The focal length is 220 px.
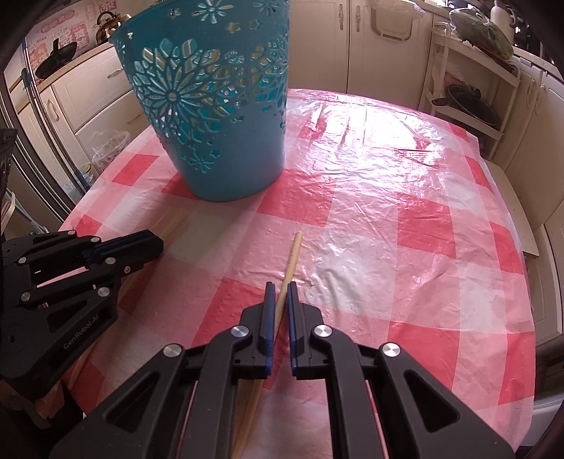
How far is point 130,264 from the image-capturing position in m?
0.113

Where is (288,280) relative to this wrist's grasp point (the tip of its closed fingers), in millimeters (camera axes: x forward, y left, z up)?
(5, -3, 9)

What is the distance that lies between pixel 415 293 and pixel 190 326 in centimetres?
14.6

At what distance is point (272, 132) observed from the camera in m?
0.144

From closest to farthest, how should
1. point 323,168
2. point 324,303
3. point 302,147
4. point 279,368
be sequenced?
point 279,368 → point 324,303 → point 323,168 → point 302,147

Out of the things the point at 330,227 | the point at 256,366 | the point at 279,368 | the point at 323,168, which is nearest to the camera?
the point at 256,366

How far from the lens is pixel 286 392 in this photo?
9.5 centimetres

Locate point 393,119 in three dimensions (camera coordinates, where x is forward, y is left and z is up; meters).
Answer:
(0.242, -0.156, 0.163)

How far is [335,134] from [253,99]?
14.2 centimetres

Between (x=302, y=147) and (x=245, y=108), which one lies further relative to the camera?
(x=302, y=147)

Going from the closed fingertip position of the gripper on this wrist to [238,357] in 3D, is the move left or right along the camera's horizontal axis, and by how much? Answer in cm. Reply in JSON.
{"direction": "left", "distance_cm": 1.7}

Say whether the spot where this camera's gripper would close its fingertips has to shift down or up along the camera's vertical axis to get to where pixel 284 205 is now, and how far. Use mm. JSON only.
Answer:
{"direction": "up", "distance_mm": 61}

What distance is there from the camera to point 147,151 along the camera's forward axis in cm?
24.3

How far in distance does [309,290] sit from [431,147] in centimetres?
23.2

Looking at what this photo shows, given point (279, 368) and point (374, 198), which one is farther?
point (374, 198)

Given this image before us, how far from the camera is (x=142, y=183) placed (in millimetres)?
204

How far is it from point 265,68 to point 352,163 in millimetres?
126

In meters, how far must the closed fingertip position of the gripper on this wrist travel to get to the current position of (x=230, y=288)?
0.035

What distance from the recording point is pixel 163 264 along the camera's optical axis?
0.479 feet

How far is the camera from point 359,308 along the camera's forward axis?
4.68 inches

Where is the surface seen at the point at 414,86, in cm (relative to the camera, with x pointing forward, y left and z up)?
(68.8, -61.9, 70.0)

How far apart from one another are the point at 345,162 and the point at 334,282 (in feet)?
0.405

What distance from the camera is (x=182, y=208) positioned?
0.580ft

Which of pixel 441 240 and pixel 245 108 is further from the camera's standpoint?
pixel 441 240

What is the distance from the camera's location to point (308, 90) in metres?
0.309

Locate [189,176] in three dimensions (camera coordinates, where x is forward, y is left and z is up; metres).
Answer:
(0.158, 0.074, 0.048)

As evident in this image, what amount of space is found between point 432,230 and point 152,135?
14.78 inches
